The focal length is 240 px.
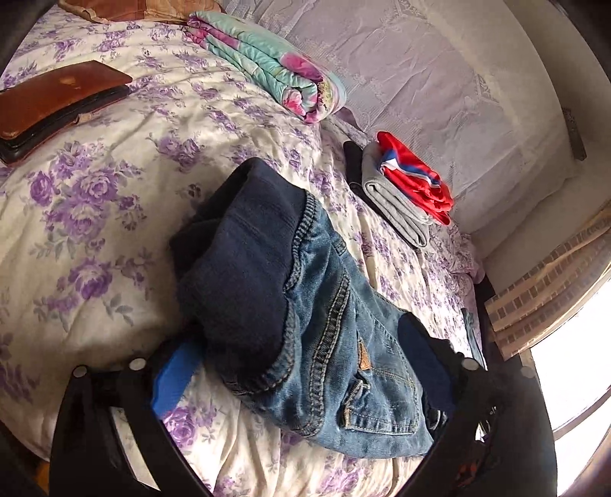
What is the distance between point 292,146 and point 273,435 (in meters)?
0.318

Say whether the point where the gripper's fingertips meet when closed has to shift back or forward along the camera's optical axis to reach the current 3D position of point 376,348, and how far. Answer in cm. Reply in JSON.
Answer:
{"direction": "forward", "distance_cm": 5.0}

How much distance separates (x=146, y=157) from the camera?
12.3 centimetres

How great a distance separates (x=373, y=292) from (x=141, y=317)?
18.9 centimetres

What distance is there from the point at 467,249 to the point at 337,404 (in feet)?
3.521

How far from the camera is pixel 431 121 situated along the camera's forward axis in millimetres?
698

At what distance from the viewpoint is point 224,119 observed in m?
0.231

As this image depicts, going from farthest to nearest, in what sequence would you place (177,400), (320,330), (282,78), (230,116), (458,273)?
(458,273) → (282,78) → (230,116) → (320,330) → (177,400)

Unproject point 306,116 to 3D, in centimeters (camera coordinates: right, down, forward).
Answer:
(0.7, -28.8, 44.5)

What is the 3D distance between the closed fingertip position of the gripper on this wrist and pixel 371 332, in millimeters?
84

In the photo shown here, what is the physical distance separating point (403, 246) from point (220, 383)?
0.489m

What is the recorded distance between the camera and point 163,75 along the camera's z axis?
18.8 cm

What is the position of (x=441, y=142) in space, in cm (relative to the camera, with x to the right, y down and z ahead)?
(53.5, -41.8, 72.7)

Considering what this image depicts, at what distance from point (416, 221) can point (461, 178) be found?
20.76 inches

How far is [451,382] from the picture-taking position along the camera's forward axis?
0.214ft

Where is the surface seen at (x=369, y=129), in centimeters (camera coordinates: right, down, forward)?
(25.5, -46.7, 79.5)

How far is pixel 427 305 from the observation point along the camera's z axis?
41.1 centimetres

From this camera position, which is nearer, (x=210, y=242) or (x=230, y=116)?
(x=210, y=242)

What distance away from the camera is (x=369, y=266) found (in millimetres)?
307

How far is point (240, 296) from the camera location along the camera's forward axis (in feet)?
0.291

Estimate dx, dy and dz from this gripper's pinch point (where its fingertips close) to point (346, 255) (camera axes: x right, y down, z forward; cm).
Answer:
(3.5, -3.1, 5.5)

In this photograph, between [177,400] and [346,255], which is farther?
[346,255]

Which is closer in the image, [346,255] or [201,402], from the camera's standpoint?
[201,402]

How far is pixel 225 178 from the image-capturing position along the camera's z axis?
6.55 inches

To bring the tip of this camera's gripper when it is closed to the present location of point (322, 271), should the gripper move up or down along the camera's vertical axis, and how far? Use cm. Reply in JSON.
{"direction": "up", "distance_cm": 2.2}

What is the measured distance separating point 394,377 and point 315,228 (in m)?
0.144

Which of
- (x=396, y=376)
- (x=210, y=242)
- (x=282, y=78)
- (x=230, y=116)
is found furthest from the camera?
(x=282, y=78)
